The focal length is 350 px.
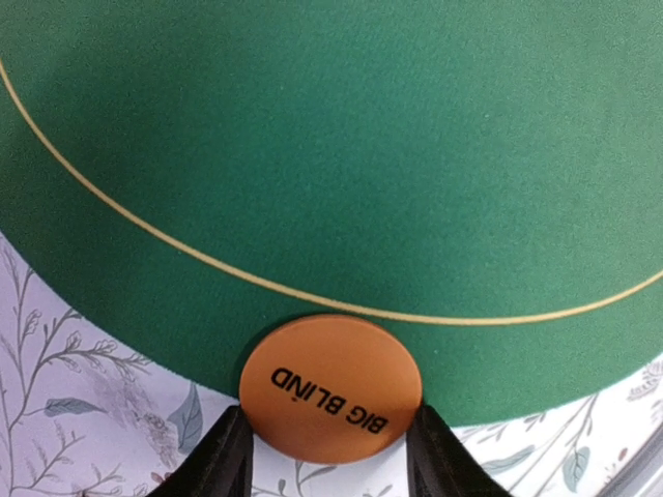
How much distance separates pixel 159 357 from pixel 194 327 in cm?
1.6

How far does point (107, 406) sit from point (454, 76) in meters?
0.144

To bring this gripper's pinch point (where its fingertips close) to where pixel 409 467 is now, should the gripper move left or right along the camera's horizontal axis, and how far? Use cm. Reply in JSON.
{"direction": "right", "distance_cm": 2.1}

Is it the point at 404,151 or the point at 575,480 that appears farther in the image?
the point at 575,480

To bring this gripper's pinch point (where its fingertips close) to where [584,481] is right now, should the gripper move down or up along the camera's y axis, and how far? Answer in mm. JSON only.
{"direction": "down", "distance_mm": 57}

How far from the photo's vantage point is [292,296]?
86 mm

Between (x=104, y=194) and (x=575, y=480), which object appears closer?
(x=104, y=194)

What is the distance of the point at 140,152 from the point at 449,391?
0.107m

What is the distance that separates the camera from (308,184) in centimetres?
8.2

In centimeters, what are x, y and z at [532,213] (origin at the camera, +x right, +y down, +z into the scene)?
(5.5, -0.8, 8.4)

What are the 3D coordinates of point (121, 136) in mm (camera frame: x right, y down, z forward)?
(-54, -28, 79)

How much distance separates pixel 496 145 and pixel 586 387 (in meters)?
0.090

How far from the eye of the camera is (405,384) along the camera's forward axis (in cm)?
8.7

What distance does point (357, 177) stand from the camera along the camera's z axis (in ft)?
0.268

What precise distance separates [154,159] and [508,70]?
0.310 ft

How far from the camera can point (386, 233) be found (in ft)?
0.276

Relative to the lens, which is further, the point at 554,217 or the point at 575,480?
the point at 575,480

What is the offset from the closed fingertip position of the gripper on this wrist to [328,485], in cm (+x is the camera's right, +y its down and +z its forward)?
(0.0, 2.9, 0.6)

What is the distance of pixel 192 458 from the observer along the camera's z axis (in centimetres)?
6.4

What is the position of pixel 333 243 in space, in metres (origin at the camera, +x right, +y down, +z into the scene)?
(0.001, 0.000, 0.084)

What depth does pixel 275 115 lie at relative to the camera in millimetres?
79

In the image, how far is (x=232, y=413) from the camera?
83mm

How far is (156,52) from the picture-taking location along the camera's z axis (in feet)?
0.247

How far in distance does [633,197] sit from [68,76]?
0.578ft

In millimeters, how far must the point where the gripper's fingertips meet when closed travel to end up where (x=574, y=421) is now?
93
